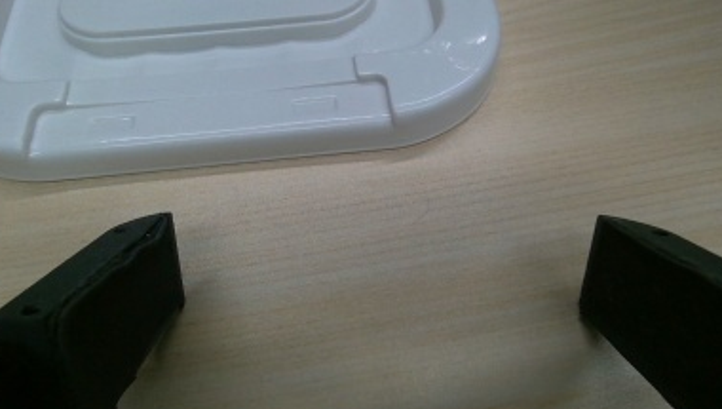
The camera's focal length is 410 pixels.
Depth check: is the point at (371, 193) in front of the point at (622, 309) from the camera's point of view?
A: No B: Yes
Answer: A
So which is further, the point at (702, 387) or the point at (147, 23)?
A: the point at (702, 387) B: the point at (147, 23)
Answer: B
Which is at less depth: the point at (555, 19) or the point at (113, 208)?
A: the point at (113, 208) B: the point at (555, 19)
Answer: A
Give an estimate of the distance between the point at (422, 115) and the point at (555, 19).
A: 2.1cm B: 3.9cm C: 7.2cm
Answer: C
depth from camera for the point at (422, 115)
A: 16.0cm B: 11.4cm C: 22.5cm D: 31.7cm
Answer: B
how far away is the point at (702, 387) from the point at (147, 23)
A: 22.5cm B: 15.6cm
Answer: B
